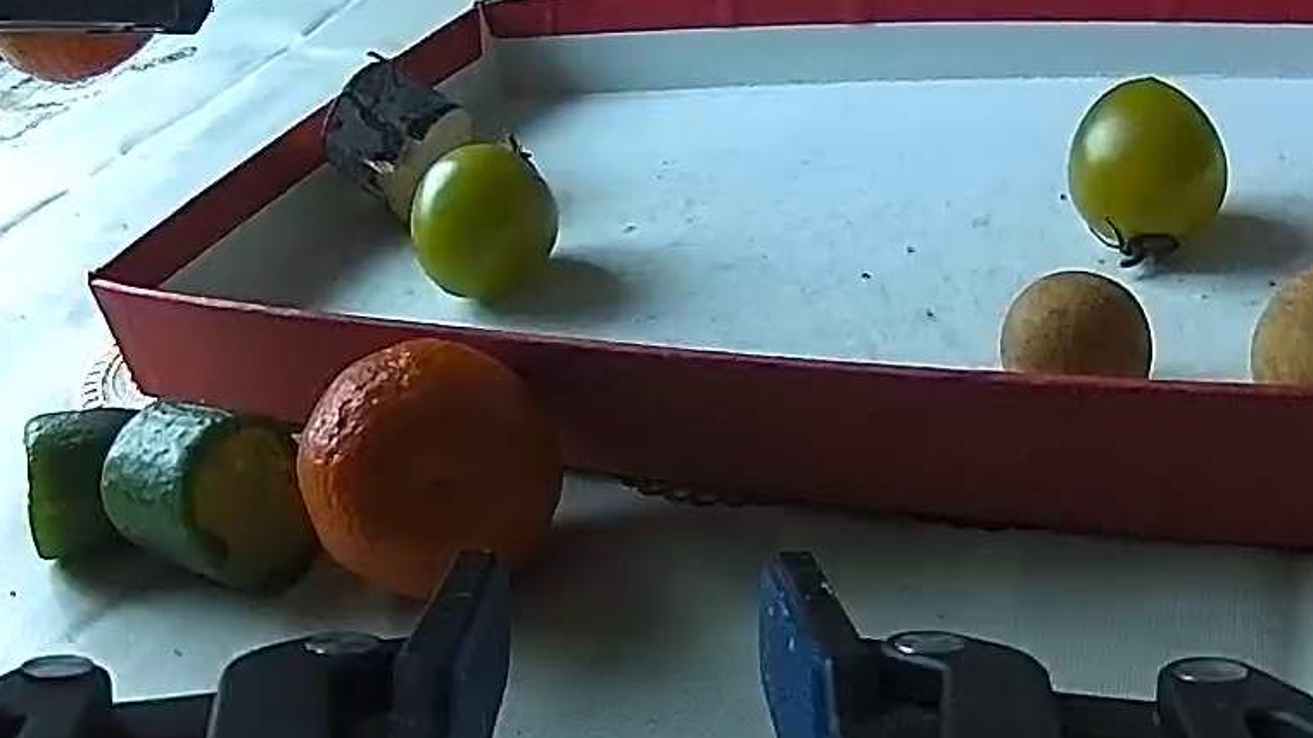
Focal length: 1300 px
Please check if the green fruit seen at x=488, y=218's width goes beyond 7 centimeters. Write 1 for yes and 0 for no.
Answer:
0
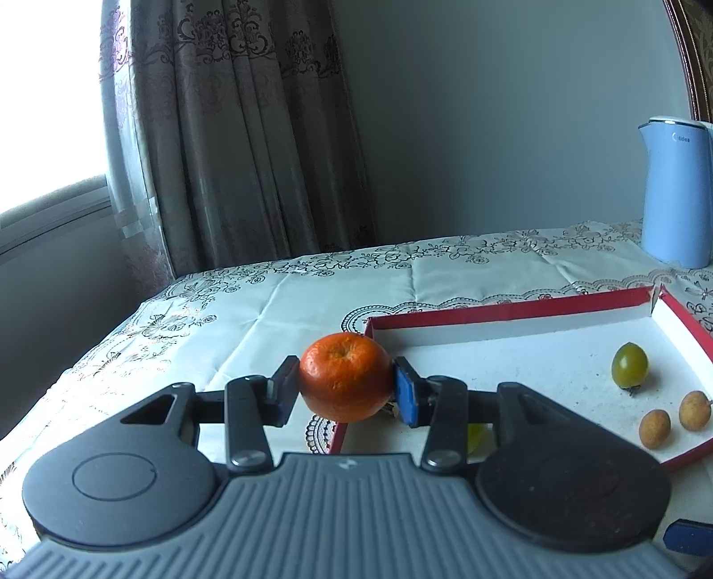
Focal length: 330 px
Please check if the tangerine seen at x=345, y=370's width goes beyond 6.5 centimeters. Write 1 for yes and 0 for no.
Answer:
0
